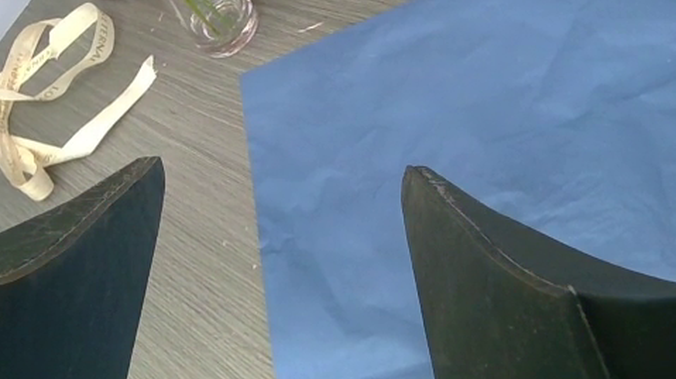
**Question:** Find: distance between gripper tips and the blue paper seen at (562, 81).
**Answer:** 30.1 cm

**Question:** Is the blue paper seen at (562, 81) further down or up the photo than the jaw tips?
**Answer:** up

